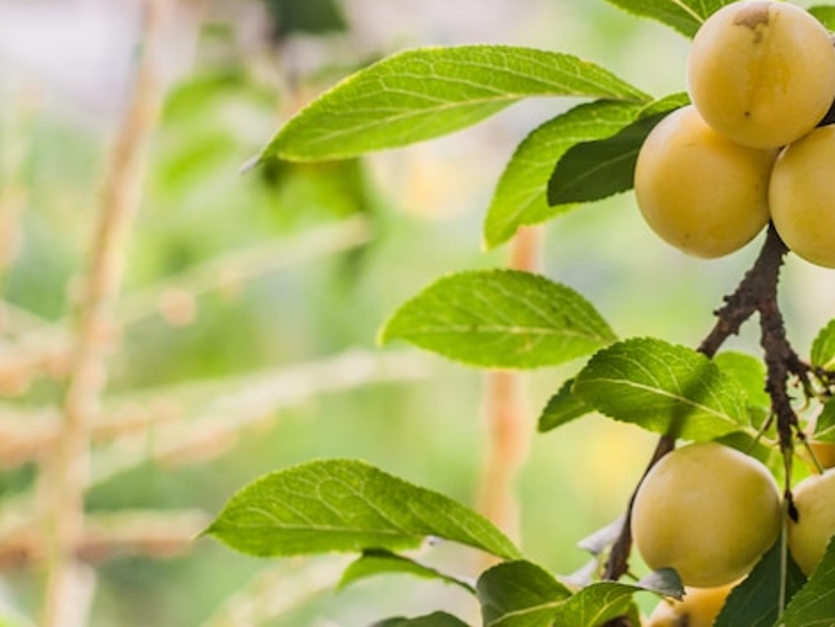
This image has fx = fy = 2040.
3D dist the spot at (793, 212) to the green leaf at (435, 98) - 8.7 centimetres
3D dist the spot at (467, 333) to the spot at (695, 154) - 9.2 centimetres
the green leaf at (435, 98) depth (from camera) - 42.6 centimetres
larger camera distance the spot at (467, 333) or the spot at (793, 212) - The spot at (467, 333)
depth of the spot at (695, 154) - 38.7 centimetres
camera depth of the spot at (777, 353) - 40.0 centimetres
